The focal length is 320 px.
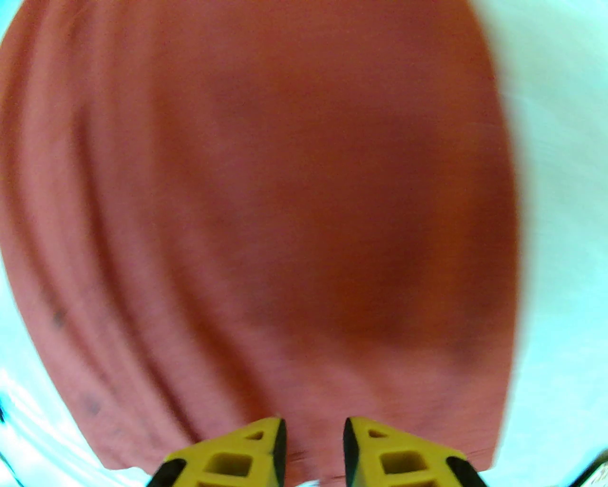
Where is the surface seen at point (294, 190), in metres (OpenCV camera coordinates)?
(-0.003, -0.023, 0.107)

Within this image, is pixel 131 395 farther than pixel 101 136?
Yes

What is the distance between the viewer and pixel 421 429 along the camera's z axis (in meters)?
0.129

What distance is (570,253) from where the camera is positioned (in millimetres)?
108

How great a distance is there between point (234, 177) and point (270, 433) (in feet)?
0.272

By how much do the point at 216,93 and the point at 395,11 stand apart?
75mm

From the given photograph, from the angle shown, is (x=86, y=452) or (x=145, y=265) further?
(x=86, y=452)

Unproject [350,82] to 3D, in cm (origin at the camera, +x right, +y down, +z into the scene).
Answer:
(1.6, -6.1, 9.6)

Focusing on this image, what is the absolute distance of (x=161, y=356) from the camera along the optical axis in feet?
0.421

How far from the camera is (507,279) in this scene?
11.1cm

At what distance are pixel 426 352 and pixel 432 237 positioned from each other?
0.047 m

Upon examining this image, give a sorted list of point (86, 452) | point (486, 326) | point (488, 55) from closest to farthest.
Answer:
point (488, 55) → point (486, 326) → point (86, 452)

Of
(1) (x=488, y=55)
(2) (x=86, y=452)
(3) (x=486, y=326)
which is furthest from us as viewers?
(2) (x=86, y=452)

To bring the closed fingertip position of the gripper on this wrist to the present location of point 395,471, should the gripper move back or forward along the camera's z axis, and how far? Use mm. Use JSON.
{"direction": "back", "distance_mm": 20}

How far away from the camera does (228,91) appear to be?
0.099 meters

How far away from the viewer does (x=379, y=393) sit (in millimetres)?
125

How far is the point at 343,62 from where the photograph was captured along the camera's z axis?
94 millimetres

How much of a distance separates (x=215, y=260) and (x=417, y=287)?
7.5 cm

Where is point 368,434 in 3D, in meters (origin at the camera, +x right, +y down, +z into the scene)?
(0.017, 0.047, 0.075)

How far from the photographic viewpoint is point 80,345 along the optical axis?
0.136 m

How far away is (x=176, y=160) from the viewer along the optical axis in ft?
0.351

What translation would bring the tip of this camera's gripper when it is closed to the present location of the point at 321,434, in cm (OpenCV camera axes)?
(0.5, 3.3, 4.2)

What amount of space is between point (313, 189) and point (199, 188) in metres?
0.041

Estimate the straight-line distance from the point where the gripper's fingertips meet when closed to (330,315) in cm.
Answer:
4.0

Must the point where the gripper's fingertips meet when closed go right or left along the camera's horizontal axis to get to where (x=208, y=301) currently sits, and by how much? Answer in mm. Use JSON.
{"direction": "left", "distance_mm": 40}

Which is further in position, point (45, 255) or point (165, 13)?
point (45, 255)

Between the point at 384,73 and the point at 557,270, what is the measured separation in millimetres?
114
